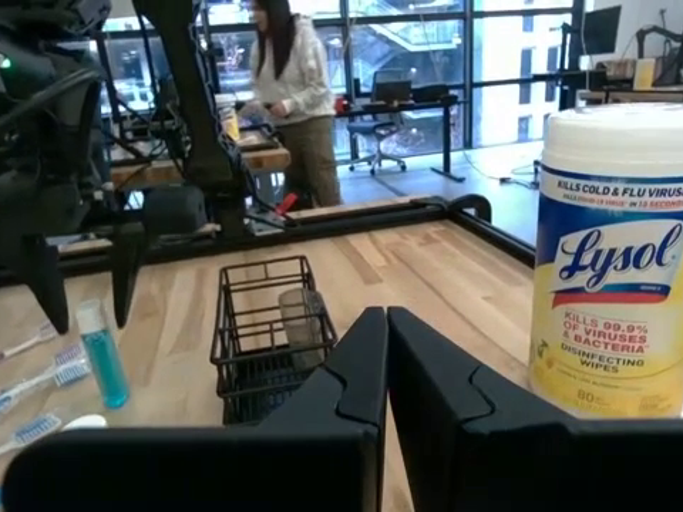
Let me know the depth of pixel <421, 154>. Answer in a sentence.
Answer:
It's 481.5 cm away.
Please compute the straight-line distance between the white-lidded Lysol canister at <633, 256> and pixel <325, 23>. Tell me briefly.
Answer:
roughly 469.6 cm
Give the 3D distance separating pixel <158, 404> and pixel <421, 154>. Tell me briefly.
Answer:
~468.9 cm
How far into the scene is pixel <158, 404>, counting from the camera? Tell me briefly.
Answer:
Looks like 39.0 cm.
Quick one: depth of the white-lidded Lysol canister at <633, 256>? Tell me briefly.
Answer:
Roughly 26.8 cm.
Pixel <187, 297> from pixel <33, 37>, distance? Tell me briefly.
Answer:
Approximately 34.7 cm.
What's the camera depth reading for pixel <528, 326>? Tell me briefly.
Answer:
Roughly 45.3 cm from the viewpoint.
